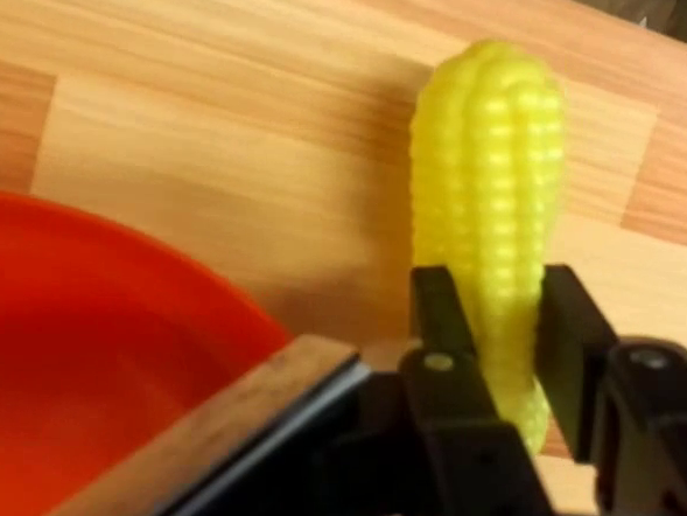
The spot at pixel (625, 32) vs the yellow corn cob seen at (490, 148), which is nearer the lens? Answer in JSON. -> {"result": "yellow corn cob seen at (490, 148)"}
The spot at pixel (507, 65) vs the spot at pixel (603, 455), which is nearer the lens? Answer in JSON. -> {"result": "spot at pixel (603, 455)"}
At what distance from the camera does the spot at pixel (36, 220) appear? Measure in centimetres. Roughly is fine. Answer in JSON. -> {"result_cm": 16}
Find the distance between the yellow corn cob seen at (490, 148) and the spot at pixel (625, 32). Measure in centimetres. Roughly is fine. Answer in JSON. -> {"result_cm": 6}
